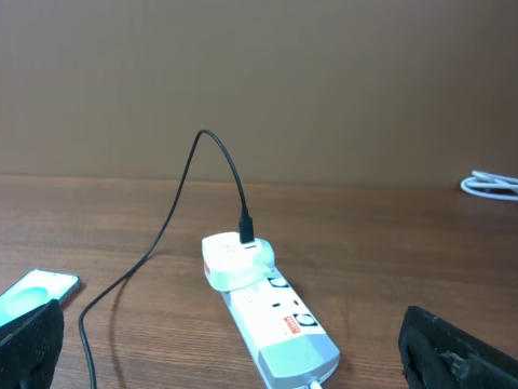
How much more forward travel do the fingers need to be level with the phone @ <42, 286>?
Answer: 22.9 cm from the fingertips.
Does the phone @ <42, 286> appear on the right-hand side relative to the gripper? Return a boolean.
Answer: false
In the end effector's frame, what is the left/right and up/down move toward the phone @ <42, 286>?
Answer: The gripper should go 20.8 cm to the left and 17.9 cm down.
